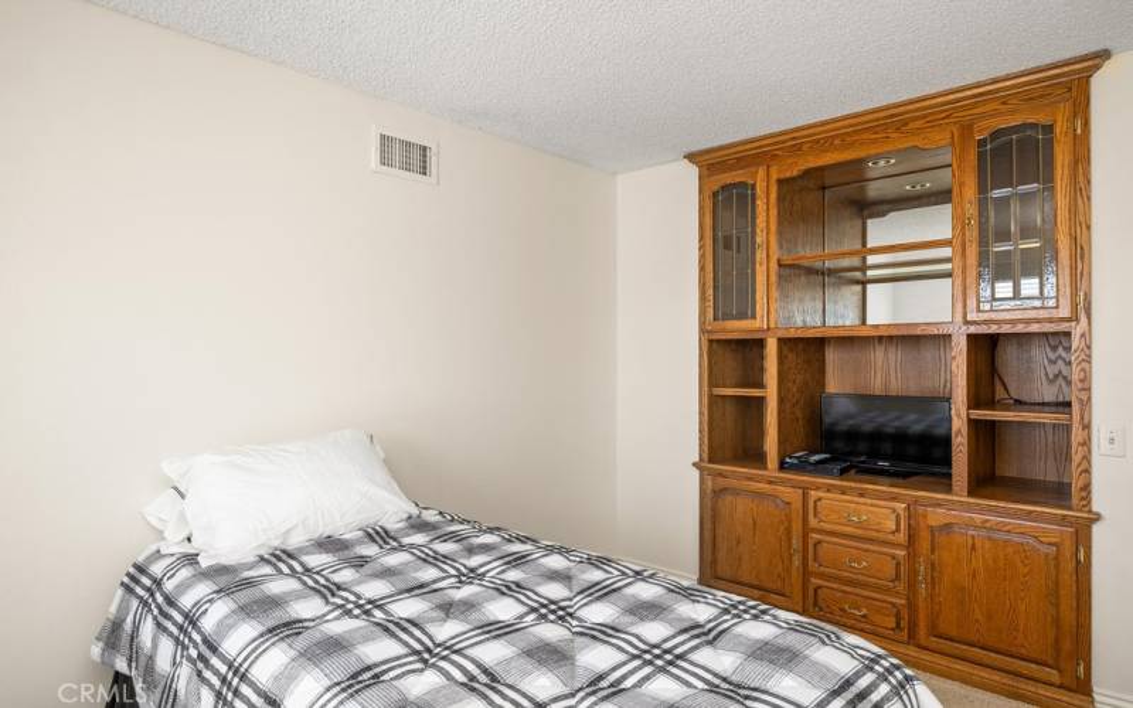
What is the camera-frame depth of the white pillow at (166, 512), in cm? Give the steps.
Edge pixels: (170, 487), (170, 544)
Physical span across the line of sight ≈ 19.0 cm
Span in pixels = 544 - 487 = 57 px
Focal length ≈ 680 px
Depth = focal length · physical span / span in pixels = 680 · 19.0 / 57 = 226.7 cm
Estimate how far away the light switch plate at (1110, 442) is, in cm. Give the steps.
Edge pixels: (1112, 423), (1112, 457)
Physical span across the line of sight ≈ 12.8 cm
Span in pixels = 457 - 423 = 34 px
Depth = focal length · physical span / span in pixels = 680 · 12.8 / 34 = 256.0 cm
